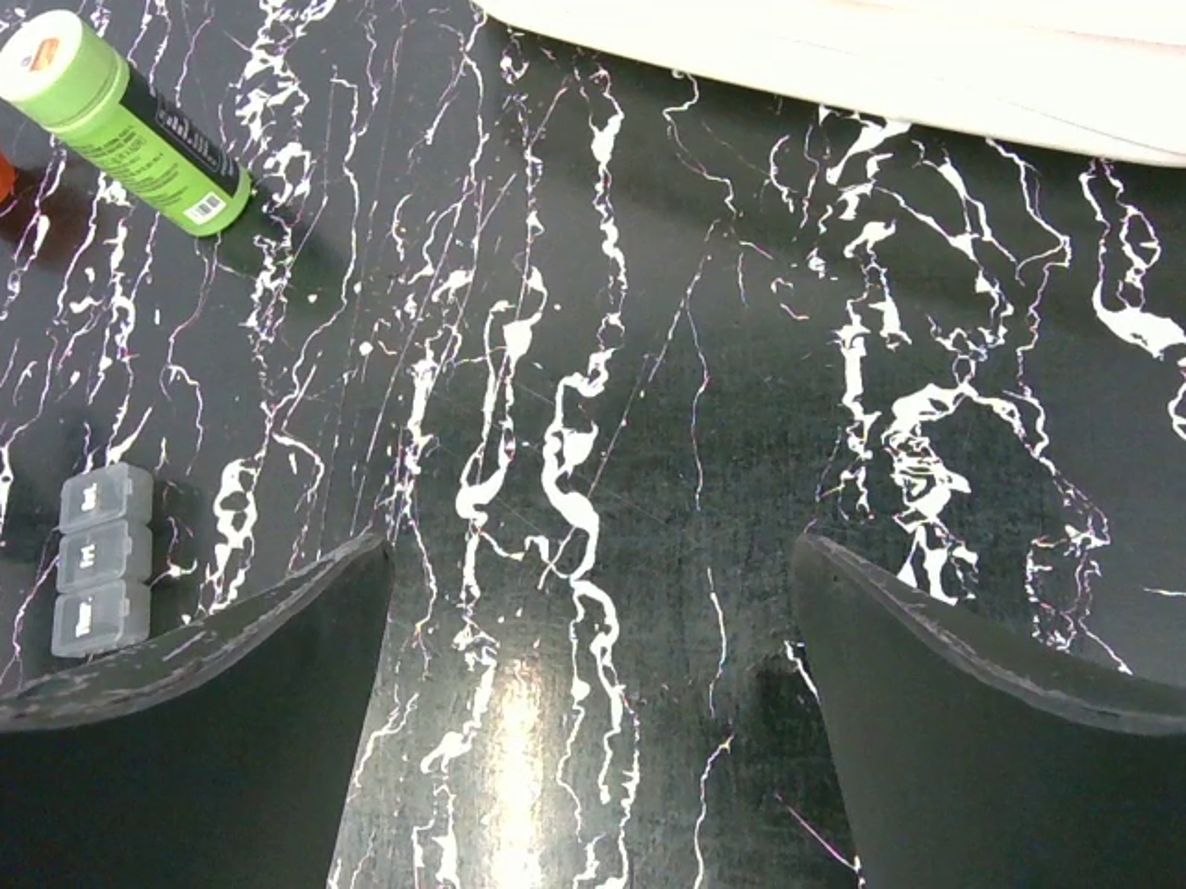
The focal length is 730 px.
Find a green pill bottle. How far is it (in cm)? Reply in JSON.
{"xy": [63, 75], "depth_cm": 31.2}
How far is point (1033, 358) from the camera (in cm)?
26.7
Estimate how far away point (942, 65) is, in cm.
25.6
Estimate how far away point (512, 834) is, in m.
0.27
